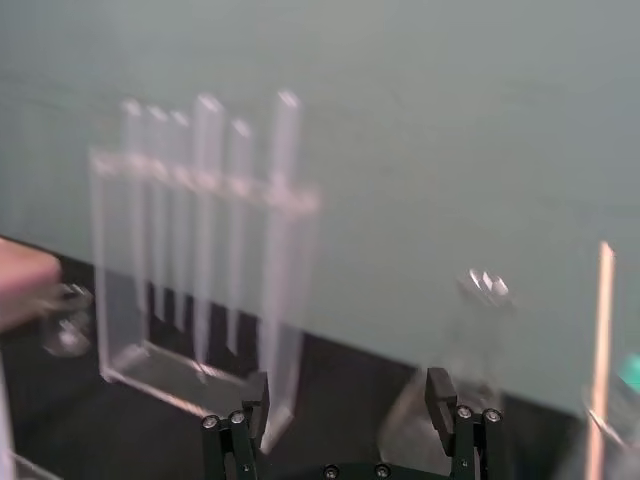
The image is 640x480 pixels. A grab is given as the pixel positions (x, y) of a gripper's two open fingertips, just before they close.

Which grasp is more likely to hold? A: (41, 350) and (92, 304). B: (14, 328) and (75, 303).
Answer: A

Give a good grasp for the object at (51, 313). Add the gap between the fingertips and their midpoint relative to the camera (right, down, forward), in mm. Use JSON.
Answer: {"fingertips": [[29, 332], [105, 318]], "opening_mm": 60, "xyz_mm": [-236, 73, 361]}

